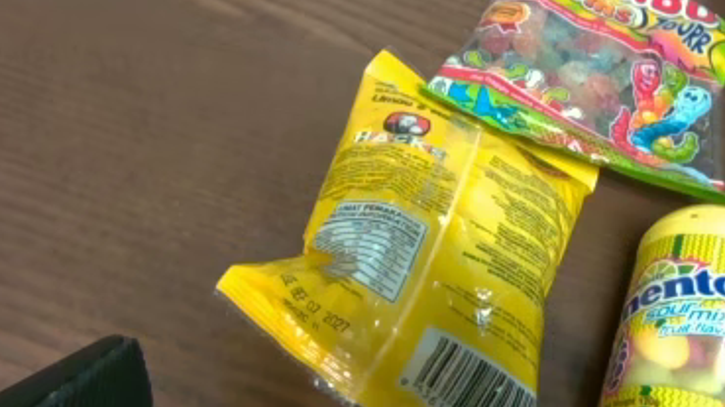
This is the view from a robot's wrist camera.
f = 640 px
Operator: Figure out the distance from the fingertips to the yellow packet.
Robot: 9.6 centimetres away.
Operator: Figure out the distance from the fingertips to the container at pixel (712, 293).
Robot: 14.1 centimetres away.
